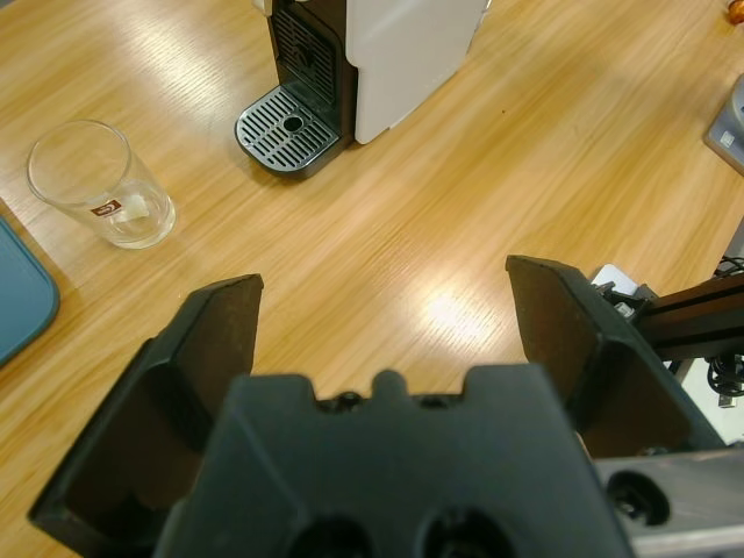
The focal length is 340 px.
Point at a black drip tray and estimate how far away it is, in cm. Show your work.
Pixel: (277, 128)
Edges: (250, 105), (311, 161)
Size in pixels = √((311 − 250)² + (161 − 105)²) = 83 px
Real size ≈ 8.2 cm
Distance = focal length × real size ÷ size in pixels = 340 × 8.2 ÷ 83 = 33.6 cm
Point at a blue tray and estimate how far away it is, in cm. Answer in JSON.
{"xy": [29, 295], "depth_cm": 28.8}
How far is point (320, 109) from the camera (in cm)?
32.7
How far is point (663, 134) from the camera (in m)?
0.431
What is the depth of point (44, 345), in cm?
28.2
